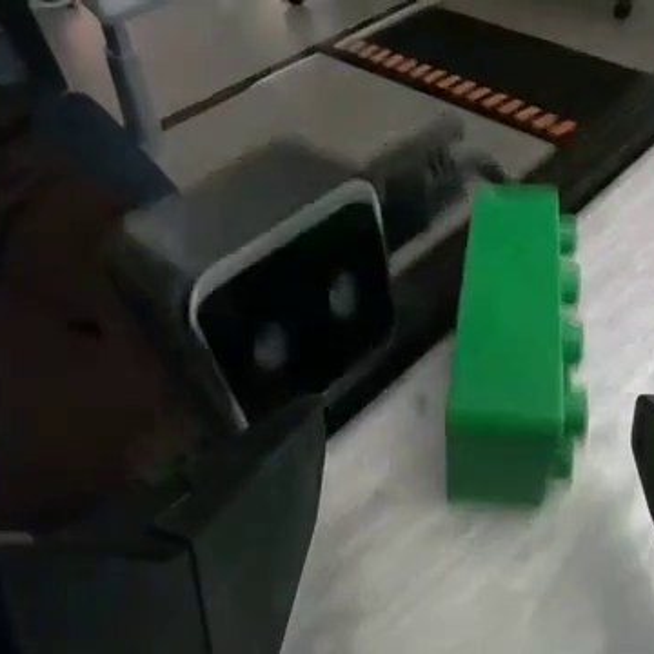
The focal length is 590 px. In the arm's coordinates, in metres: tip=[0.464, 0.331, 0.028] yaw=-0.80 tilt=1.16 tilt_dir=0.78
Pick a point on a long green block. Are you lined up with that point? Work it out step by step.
Long green block: pixel (507, 346)
Spot straight below the gripper: (473, 430)
Offset right in the picture ≈ 0.007 m
Offset up in the picture ≈ 0.011 m
Picture right, in the arm's axes = (cos(yaw), sin(yaw)) = (cos(-0.80), sin(-0.80)) = (0.697, -0.717)
Picture up, in the arm's axes = (-sin(yaw), cos(yaw)) = (0.717, 0.697)
Move = offset right × picture right + offset up × picture up = 0.007 × (0.697, -0.717) + 0.011 × (0.717, 0.697) = (0.013, 0.003) m
New position = tip + move = (0.464, 0.331) + (0.013, 0.003) = (0.477, 0.334) m
Distance to move = √(0.013² + 0.003²) = 0.013 m
Lined up (within 0.02 m)? 0.013 < 0.02, so yes
